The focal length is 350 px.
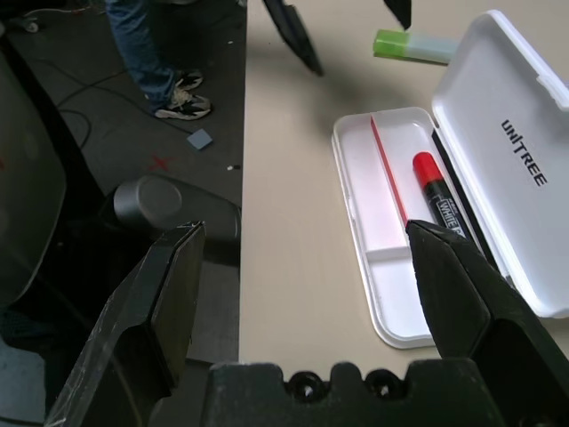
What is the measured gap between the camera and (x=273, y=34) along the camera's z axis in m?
0.417

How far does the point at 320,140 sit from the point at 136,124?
4.450 ft

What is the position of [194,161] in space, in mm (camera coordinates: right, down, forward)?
(-315, -199, 1321)

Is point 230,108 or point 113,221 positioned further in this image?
point 230,108

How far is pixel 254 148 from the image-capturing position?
323mm

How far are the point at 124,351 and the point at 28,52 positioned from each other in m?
2.471

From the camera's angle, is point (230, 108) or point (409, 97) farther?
point (230, 108)

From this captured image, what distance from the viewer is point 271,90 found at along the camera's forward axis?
363 millimetres

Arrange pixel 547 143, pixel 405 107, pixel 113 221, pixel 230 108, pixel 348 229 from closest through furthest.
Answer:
pixel 547 143, pixel 348 229, pixel 405 107, pixel 113 221, pixel 230 108

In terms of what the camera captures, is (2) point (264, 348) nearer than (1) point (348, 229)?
Yes

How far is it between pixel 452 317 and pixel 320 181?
212 millimetres

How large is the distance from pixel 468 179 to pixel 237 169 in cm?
106.3

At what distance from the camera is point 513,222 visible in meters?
0.225

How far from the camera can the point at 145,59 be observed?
1226 mm

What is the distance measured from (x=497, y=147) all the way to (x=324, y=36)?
0.247 metres

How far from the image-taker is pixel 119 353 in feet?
0.229

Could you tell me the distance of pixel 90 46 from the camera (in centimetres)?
187.7

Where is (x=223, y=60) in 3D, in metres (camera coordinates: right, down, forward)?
(-0.259, -0.734, 1.662)

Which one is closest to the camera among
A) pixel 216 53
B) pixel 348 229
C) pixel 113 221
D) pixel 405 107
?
pixel 348 229

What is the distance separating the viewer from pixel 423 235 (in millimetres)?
108

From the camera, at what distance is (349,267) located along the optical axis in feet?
0.827

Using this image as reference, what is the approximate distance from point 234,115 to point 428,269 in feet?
4.638

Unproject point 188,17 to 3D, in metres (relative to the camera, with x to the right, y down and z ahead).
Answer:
(-0.491, -1.086, 1.920)
